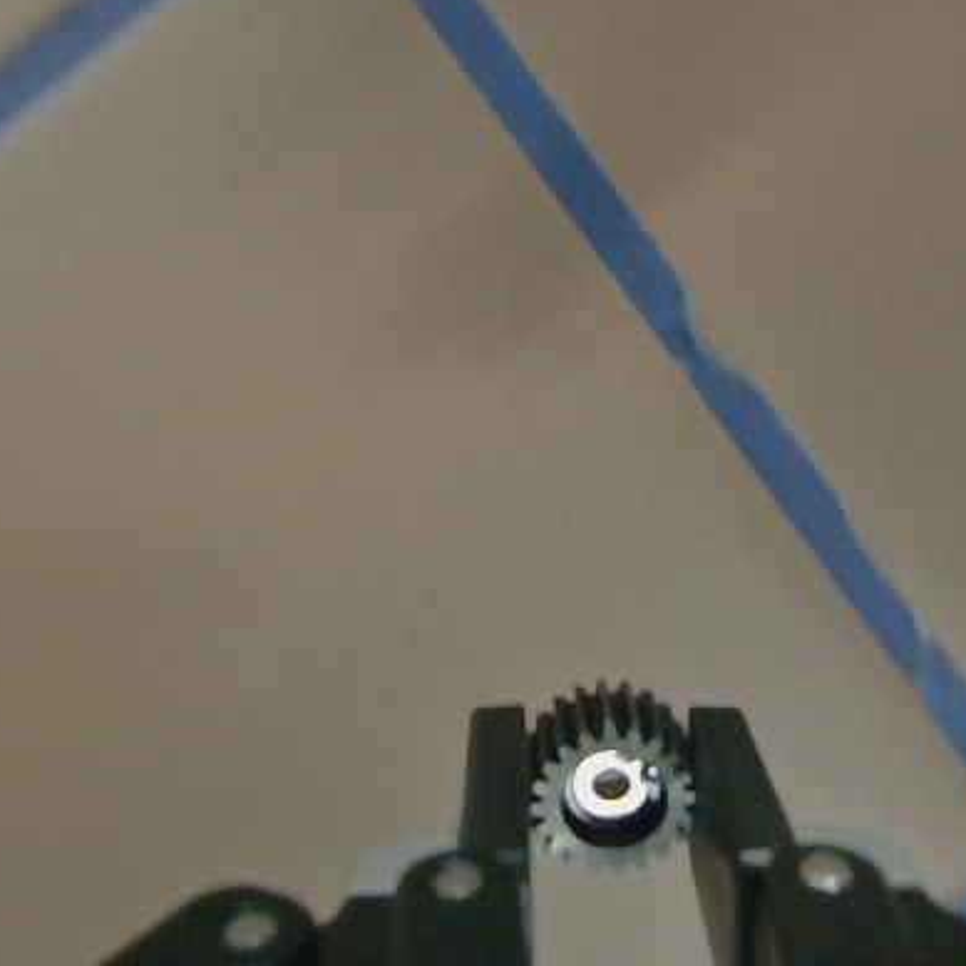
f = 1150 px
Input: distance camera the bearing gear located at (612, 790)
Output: 0.143m
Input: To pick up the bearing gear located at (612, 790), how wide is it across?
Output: 0.019m
